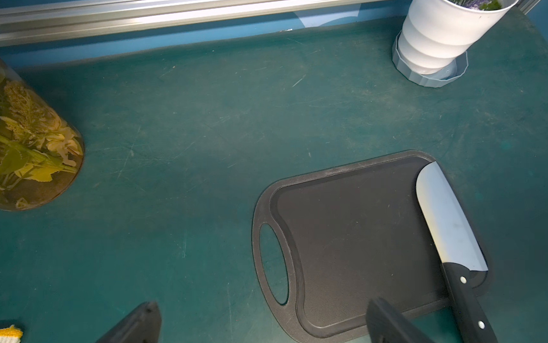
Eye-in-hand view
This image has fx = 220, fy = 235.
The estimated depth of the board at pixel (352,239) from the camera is 29 cm.
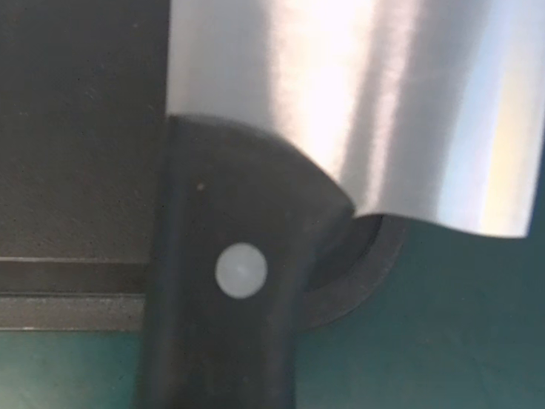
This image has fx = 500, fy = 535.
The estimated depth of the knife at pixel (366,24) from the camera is 9 cm.
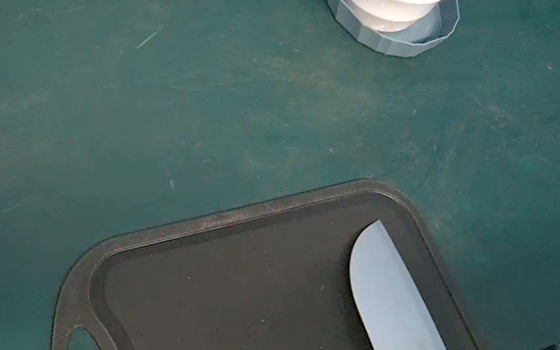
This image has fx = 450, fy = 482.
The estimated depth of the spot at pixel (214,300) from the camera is 31 cm.
